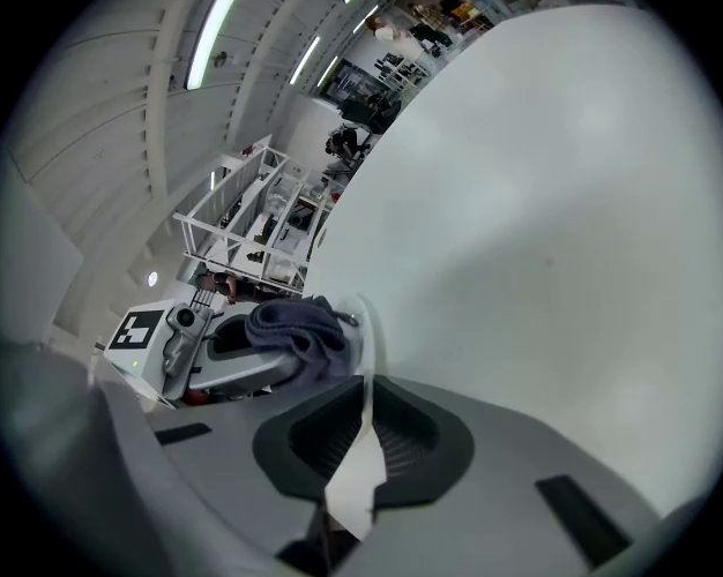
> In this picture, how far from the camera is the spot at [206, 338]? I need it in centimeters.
13.6 cm, roughly.
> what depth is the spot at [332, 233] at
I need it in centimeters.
41.3 cm.
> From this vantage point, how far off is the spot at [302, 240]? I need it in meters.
The depth is 2.071 m.
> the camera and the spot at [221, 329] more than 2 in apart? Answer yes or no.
yes
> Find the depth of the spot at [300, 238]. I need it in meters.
That's 2.068 m.
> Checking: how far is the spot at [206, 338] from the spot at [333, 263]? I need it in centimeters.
Just about 24.8 cm.
